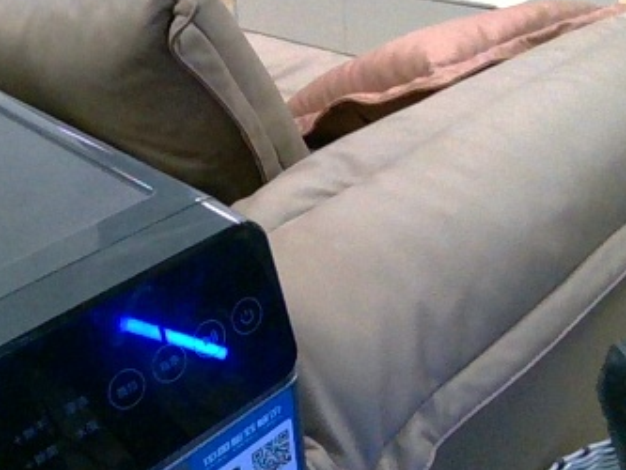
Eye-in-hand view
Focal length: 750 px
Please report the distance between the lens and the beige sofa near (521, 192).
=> 613 millimetres
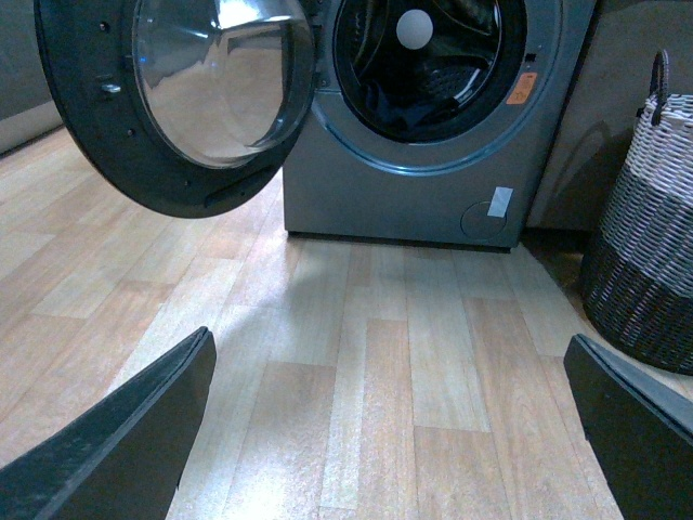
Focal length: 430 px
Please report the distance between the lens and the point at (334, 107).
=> 907 millimetres
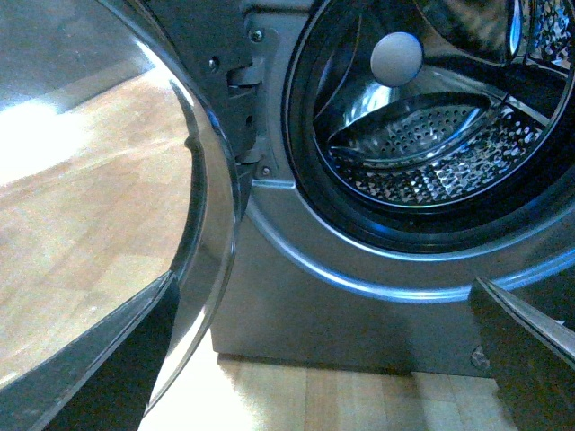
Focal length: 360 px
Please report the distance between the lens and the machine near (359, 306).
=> 535 millimetres
